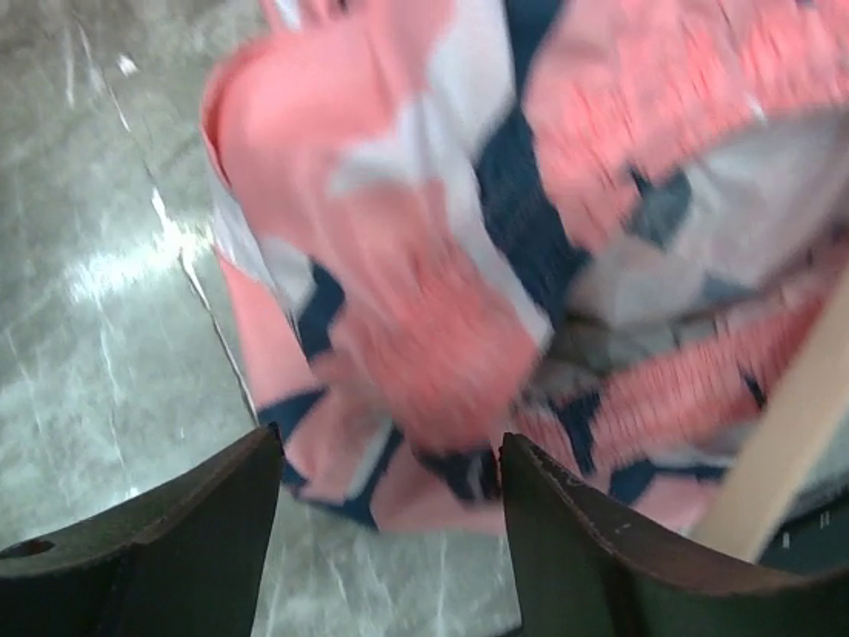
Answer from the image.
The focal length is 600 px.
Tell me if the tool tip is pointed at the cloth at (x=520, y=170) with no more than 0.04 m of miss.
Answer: No
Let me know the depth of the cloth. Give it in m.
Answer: 0.131 m
